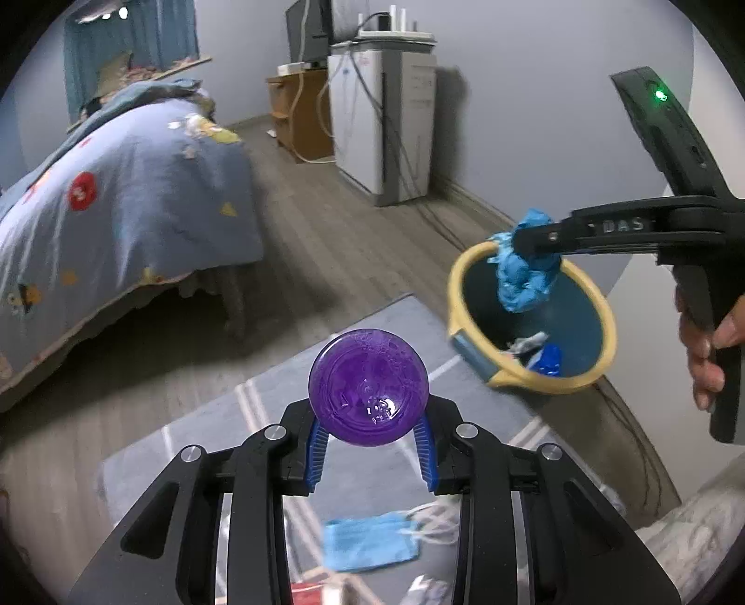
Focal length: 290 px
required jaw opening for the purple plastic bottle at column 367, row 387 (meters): 0.04
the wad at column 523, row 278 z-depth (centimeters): 18
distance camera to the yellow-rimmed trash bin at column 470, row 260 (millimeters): 392
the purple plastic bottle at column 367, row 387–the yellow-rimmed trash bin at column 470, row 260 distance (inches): 14
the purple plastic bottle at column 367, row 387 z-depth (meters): 0.08
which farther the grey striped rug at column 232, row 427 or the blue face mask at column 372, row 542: grey striped rug
